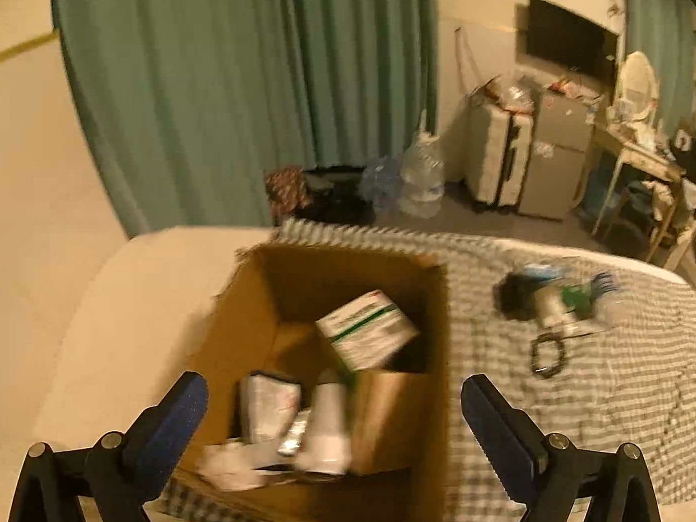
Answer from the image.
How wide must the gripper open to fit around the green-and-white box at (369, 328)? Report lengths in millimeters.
86mm
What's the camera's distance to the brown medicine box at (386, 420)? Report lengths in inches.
10.7in
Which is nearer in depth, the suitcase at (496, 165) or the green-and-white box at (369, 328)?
the green-and-white box
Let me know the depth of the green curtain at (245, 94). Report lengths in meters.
1.071m
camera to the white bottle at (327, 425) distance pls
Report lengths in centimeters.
27.6cm
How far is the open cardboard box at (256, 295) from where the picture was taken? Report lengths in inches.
13.9in
